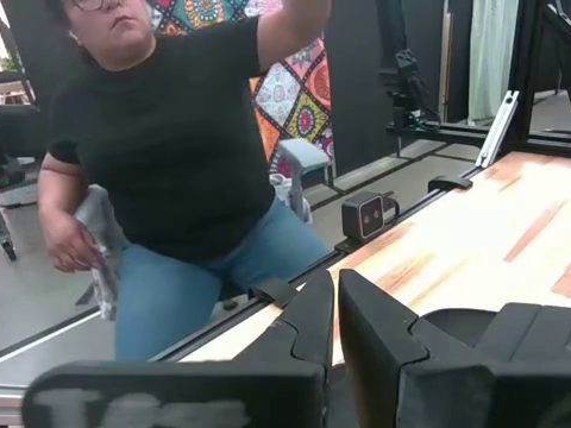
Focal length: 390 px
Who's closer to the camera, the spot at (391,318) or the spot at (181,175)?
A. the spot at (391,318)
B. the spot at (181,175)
A
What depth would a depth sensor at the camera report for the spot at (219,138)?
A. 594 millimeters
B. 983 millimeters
A
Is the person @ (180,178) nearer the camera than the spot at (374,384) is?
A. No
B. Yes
A
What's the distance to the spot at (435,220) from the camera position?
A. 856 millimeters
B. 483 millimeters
B
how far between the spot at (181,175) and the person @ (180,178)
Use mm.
6 millimeters
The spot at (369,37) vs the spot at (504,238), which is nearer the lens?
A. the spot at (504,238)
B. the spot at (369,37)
A
